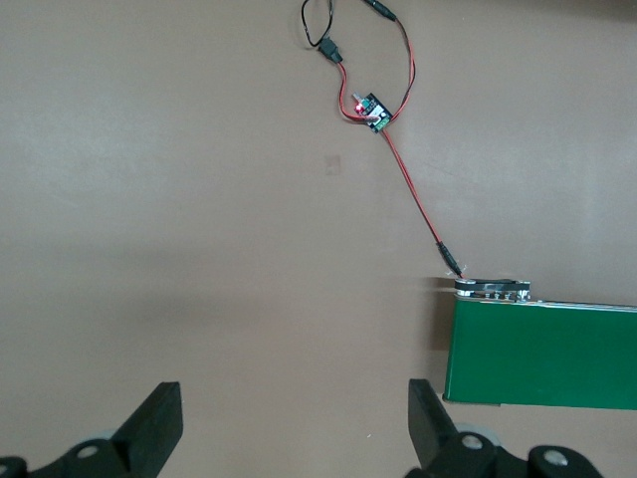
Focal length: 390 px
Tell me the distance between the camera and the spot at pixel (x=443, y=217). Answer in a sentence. The camera sees the spot at pixel (x=443, y=217) at a depth of 59.1 centimeters.
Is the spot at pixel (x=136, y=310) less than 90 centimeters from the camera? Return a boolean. true
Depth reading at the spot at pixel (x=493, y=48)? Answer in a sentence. The spot at pixel (x=493, y=48) lies at roughly 56.4 centimeters from the camera.
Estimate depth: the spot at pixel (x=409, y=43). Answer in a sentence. The distance from the camera to the spot at pixel (x=409, y=43) comes out to 55.9 centimeters.
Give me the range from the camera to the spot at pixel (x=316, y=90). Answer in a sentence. The camera is separated from the spot at pixel (x=316, y=90) by 56.3 centimeters.
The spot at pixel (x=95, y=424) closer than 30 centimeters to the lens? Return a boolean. false
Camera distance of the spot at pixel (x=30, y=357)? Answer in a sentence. The spot at pixel (x=30, y=357) has a depth from the camera of 59.4 centimeters.
